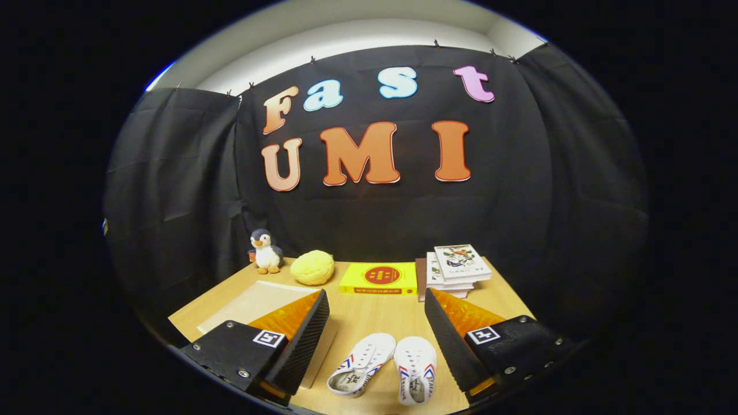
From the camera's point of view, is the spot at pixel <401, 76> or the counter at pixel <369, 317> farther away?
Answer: the spot at pixel <401, 76>
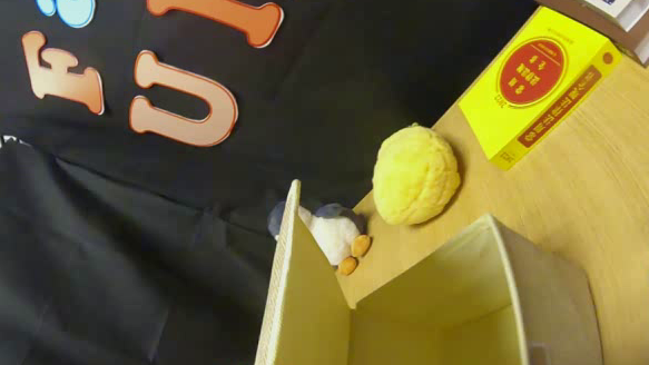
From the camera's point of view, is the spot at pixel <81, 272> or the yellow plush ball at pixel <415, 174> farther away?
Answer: the spot at pixel <81, 272>
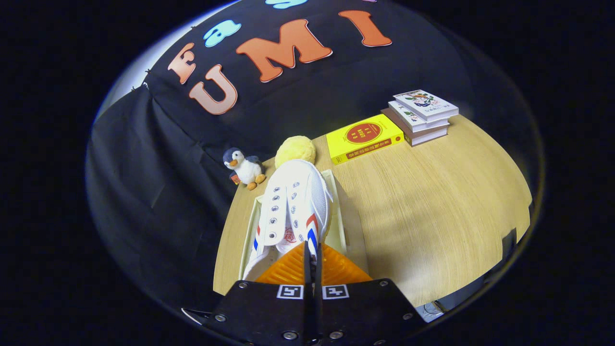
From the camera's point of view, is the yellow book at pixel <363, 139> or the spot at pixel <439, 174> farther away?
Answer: the yellow book at pixel <363, 139>
